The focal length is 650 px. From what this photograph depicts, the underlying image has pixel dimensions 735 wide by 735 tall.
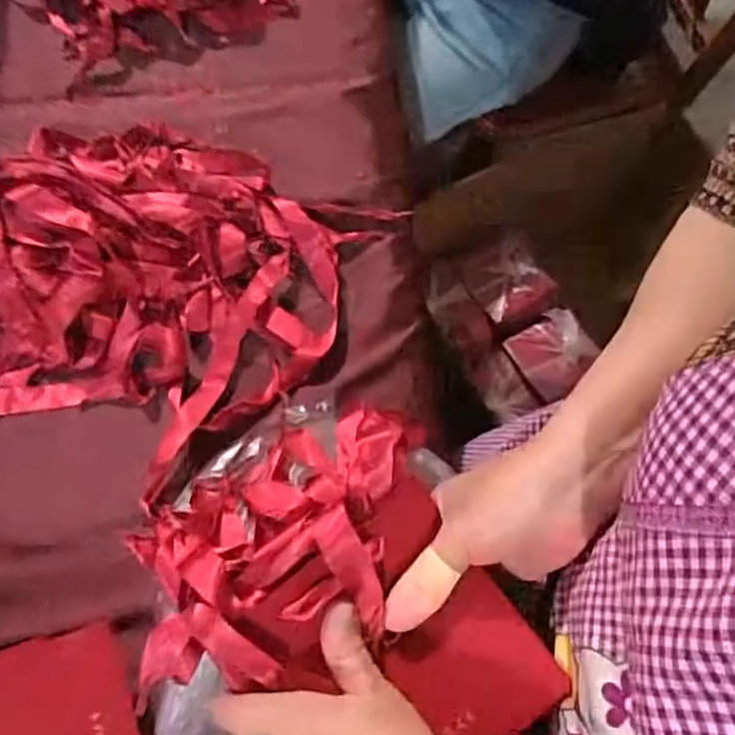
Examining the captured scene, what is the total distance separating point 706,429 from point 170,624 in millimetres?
292

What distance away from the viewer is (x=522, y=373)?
1118 millimetres

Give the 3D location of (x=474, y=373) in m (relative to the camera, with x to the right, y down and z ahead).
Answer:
(0.174, 0.011, 1.061)

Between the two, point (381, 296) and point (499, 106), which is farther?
point (499, 106)

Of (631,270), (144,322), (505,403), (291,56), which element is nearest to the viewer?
(144,322)

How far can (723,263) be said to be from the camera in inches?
12.65

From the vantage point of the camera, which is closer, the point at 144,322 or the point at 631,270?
the point at 144,322

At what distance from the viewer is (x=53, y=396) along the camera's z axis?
524 millimetres

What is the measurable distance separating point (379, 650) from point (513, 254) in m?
0.91

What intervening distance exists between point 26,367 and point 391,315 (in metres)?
0.30

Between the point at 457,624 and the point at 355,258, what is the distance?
33.6cm

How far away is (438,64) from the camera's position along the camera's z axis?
103.2cm

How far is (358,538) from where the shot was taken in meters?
0.34

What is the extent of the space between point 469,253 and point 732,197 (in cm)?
81.8

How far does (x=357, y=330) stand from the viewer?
0.55 meters

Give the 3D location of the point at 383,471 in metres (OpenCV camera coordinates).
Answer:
(0.009, 0.058, 0.362)

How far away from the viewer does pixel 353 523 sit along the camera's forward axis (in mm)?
343

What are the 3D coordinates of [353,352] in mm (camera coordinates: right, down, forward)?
(-12, -13, 547)

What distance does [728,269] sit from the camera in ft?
1.05

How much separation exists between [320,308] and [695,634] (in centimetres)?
41.1

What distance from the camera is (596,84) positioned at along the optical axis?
1124mm

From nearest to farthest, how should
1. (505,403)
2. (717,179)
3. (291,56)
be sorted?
(717,179) < (291,56) < (505,403)

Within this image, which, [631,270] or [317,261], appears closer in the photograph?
[317,261]
